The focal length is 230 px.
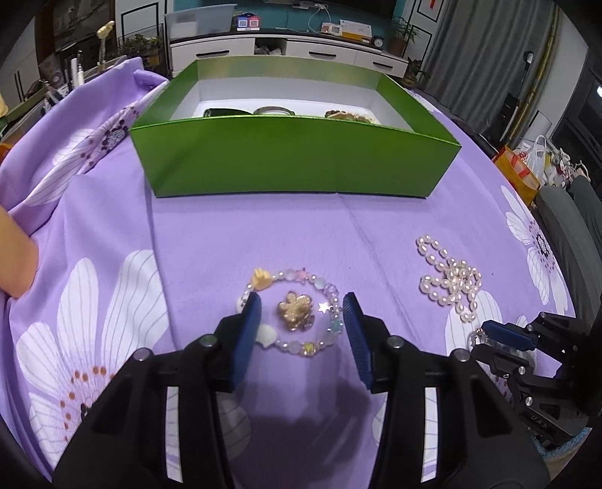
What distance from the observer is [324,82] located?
0.279 metres

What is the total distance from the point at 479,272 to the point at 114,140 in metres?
0.438

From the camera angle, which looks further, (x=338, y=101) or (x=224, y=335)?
(x=338, y=101)

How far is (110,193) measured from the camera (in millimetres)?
153

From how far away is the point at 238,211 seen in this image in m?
0.177

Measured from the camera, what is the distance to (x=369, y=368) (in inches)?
2.57

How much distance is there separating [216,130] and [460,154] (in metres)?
0.388

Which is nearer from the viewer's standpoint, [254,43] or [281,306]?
[281,306]

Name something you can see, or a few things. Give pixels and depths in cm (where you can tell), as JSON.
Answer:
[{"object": "bracelet", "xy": [309, 348]}, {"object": "green cardboard box", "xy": [297, 162], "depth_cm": 16.7}, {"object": "cloth", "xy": [226, 233], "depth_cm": 16.5}]

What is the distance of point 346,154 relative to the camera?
16.4 centimetres

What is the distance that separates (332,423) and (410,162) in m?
0.204

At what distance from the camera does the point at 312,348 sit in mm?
127

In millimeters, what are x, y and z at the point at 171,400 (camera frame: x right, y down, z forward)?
(-77, 96, 96)

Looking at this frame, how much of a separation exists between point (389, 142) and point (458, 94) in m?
2.643

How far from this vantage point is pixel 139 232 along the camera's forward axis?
0.141 m

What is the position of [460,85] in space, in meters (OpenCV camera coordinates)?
(1.677, -1.606, 1.584)

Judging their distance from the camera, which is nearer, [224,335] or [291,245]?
[224,335]

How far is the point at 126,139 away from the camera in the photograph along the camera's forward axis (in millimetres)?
211
